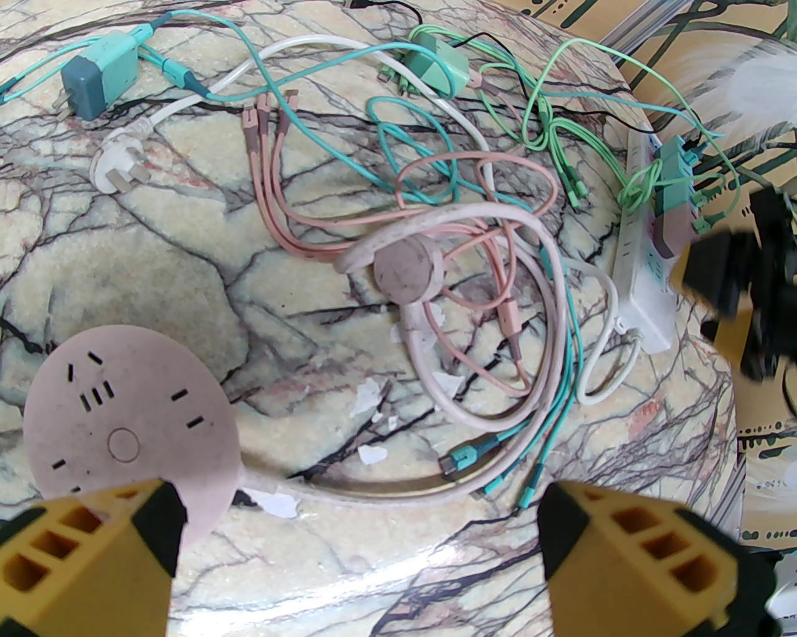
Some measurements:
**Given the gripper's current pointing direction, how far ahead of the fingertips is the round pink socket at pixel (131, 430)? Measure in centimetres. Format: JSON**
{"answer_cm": 3.8}

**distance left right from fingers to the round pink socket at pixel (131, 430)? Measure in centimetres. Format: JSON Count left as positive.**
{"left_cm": 7.9}

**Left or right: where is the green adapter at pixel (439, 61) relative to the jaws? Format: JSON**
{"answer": "right"}

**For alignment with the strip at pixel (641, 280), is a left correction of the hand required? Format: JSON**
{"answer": false}

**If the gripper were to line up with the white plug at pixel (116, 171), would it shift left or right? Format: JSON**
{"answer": "left"}

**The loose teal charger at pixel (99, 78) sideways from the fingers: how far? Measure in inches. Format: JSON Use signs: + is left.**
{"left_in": 5.3}

